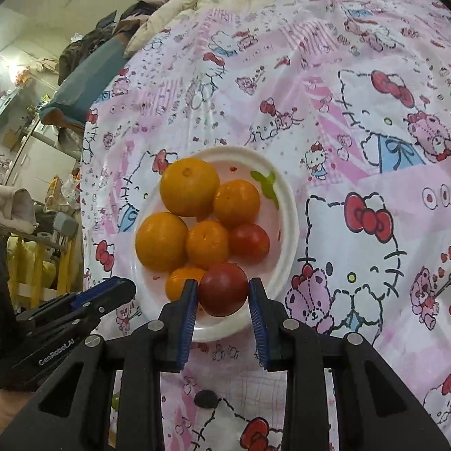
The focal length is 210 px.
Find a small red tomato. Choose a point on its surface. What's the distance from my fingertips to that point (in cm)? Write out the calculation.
Where the fingertips would meet: at (224, 289), depth ≈ 12.9 cm
Small red tomato: at (223, 287), depth ≈ 11.4 cm
Ahead = object depth - fingertip depth = 11.4 - 12.9 = -1.5 cm
Right of the fingertips ≈ -0.1 cm
Down from the fingertips ≈ -0.6 cm
Distance = √(ahead² + right² + down²) = √((-1.5)² + (-0.1)² + (-0.6)²) = 1.6 cm
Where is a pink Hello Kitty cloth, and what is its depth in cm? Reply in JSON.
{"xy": [377, 105], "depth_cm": 14.4}
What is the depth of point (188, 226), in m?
0.219
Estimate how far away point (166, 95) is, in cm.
33.9
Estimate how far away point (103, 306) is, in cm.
15.0
